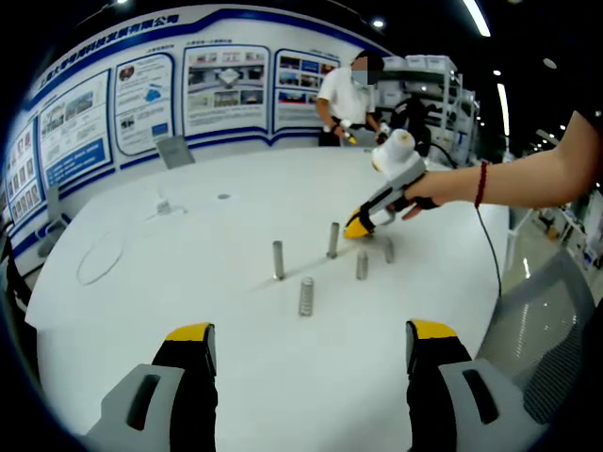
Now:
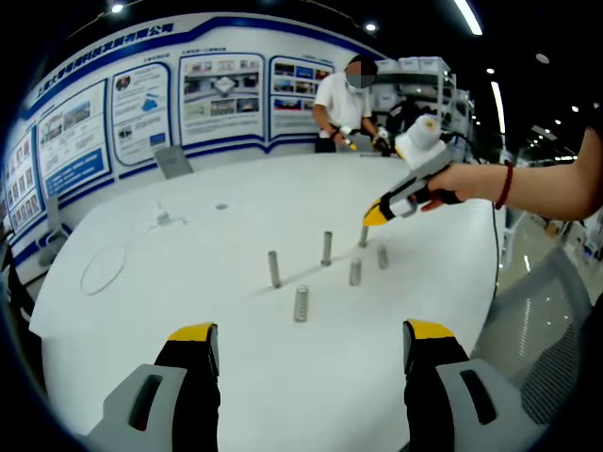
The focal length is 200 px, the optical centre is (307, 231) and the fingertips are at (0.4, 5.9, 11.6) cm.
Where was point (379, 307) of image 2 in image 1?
[384, 303]
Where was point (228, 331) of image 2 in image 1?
[228, 326]
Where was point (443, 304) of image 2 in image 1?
[448, 302]
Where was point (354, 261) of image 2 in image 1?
[361, 254]
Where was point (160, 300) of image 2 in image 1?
[158, 293]
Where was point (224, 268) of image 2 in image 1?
[225, 260]
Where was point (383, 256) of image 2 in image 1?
[390, 250]
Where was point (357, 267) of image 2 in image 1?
[364, 261]
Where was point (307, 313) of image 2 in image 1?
[312, 307]
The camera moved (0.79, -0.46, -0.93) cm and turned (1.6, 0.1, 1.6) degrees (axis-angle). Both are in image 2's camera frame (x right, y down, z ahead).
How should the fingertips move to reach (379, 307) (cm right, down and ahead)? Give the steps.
Match in image 1: (384, 303)
Lens distortion: small
Without the rotation = (384, 303) rotated by (-1.6, -0.1, -1.6) degrees = (386, 307)
Shift in x = 386 − 379 = 7 px, too small to triangulate
Depth ≈ 24.2 cm
Right of the camera ≈ 9.6 cm
Down from the camera ≈ 10.2 cm
From the fingertips = (right, down, depth) − fingertips = (9.6, 10.2, 24.2) − (0.4, 5.9, 11.6) = (9.2, 4.3, 12.6) cm
If I closed now, would that point be between the fingertips? no
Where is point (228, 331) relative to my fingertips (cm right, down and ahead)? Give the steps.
Match in image 1: (228, 326)
Lens distortion: too large to triangulate
Depth ≈ 20.6 cm
Right of the camera ≈ -9.5 cm
Down from the camera ≈ 12.2 cm
From the fingertips = (right, down, depth) − fingertips = (-9.5, 12.2, 20.6) − (0.4, 5.9, 11.6) = (-9.9, 6.3, 9.0) cm
If I closed now, would that point be between the fingertips? no
